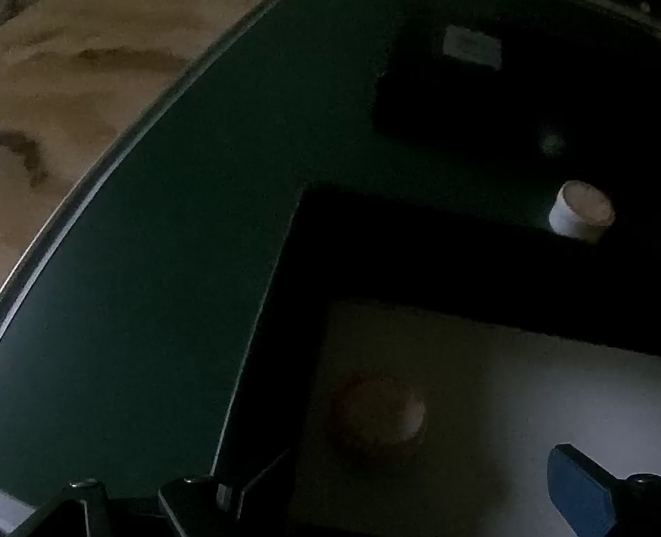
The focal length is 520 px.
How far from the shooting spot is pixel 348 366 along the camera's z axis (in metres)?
0.240

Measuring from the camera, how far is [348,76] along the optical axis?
415mm

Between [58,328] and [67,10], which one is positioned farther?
[67,10]

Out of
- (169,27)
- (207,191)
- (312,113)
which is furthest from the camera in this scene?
(169,27)

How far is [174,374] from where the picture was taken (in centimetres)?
23.4

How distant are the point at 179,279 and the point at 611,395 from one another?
9.33 inches

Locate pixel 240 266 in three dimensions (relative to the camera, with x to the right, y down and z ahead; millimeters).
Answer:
(-49, -2, 279)

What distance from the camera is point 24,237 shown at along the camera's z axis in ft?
0.971

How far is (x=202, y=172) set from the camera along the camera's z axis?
32.5 cm

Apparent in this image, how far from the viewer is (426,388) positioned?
235 mm

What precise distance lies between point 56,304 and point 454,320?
0.703 ft

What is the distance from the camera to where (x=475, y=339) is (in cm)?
25.4

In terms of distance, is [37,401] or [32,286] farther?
[32,286]

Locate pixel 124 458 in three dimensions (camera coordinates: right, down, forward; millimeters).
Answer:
(-94, 80, 206)

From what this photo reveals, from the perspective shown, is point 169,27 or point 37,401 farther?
point 169,27

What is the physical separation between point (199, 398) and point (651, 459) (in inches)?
8.90

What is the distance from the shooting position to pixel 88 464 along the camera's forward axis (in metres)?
0.202

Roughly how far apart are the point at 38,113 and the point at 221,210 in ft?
0.764

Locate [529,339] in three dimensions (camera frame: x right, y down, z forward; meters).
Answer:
(0.103, 0.036, 0.256)

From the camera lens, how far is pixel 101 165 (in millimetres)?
325

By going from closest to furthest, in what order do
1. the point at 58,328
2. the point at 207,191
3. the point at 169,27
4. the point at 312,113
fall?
1. the point at 58,328
2. the point at 207,191
3. the point at 312,113
4. the point at 169,27

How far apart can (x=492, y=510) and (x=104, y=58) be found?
19.55 inches

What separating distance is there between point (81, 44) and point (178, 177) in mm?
291
